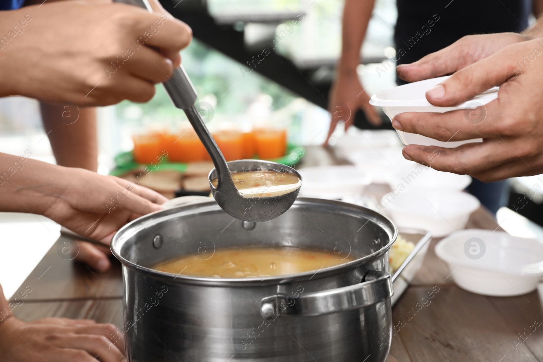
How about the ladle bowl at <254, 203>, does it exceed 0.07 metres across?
Yes.
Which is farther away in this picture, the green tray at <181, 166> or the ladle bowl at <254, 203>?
the green tray
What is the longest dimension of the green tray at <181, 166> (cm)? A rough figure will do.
Maybe 37 centimetres.
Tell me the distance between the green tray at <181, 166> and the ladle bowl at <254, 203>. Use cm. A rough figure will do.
Around 58 centimetres, point to point.
